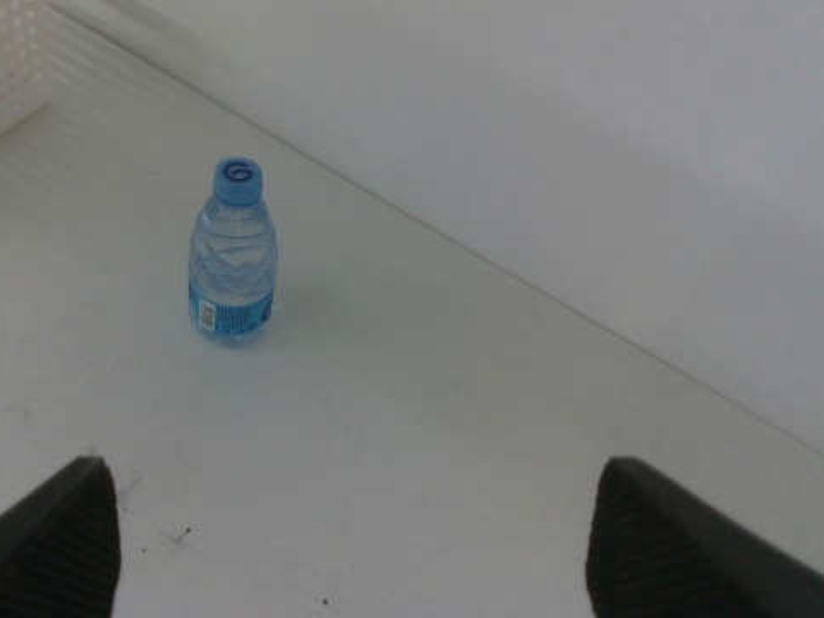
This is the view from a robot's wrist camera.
Question: I need to center on the bottle. Shift left or right?
Answer: Left.

Question: How far is the bottle from me, looking through this camera?
Answer: Close to 52.6 centimetres.

